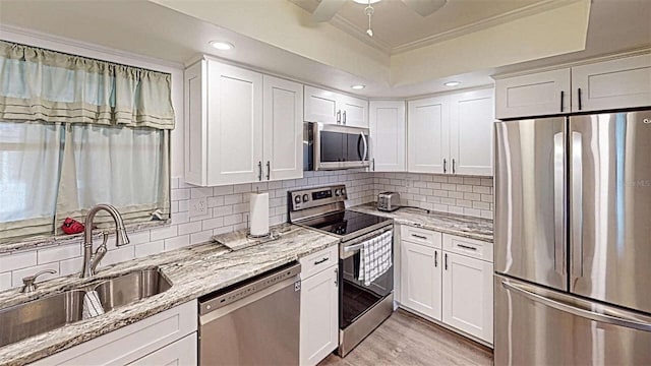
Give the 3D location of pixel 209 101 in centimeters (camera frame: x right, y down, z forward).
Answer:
(-74, -52, 191)

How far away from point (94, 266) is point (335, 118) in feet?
6.87

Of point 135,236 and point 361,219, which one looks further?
point 361,219

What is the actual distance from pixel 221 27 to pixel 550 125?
2055mm

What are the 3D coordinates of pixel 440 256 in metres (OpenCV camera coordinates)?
(1.03, 0.66, 2.68)

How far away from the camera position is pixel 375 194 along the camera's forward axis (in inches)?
152

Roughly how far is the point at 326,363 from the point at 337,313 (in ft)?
1.26

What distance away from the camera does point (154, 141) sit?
6.62 feet

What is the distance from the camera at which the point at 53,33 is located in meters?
1.56

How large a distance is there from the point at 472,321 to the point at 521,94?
6.10 ft

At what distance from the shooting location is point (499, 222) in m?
2.16

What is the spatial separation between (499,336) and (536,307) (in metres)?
0.38

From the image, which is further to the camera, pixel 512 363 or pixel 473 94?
pixel 473 94

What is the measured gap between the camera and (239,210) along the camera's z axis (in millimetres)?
2457

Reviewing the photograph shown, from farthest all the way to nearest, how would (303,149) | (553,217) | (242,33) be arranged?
(303,149)
(553,217)
(242,33)

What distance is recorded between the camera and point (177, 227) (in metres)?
2.11

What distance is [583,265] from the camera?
1814 millimetres

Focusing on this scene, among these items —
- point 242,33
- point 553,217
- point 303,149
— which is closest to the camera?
point 242,33

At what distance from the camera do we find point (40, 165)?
62.7 inches

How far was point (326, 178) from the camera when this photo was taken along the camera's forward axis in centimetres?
321

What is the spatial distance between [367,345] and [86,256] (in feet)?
7.01

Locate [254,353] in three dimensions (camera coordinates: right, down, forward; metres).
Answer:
(-0.42, 1.01, 1.77)

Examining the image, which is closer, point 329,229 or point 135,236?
point 135,236
